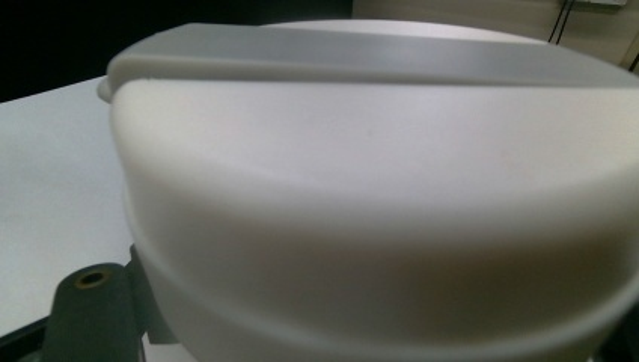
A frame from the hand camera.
Operator: Is it the case that point [57, 74] lies farther from the camera than point [51, 112]?
Robot: Yes
Operator: Need the farther of point [78, 94] and point [549, 21] from the camera.
Robot: Comparing how far point [78, 94] and point [549, 21] are from the camera, the farther is point [549, 21].
Operator: Need depth of point [91, 125] from the camera. In cm, please.
Robot: The distance from the camera to point [91, 125] is 28.6cm.
